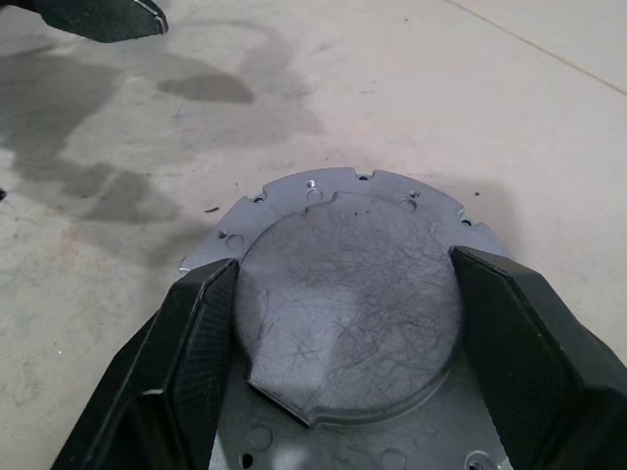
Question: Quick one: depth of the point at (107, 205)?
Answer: It's about 160 mm away.

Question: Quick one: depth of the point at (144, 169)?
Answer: It's about 170 mm away.

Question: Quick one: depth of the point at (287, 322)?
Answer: It's about 91 mm away.

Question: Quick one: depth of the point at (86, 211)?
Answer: It's about 159 mm away.

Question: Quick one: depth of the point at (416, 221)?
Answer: It's about 108 mm away.

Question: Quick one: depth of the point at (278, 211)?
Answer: It's about 118 mm away.

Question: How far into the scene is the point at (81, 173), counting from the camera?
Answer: Its depth is about 170 mm.

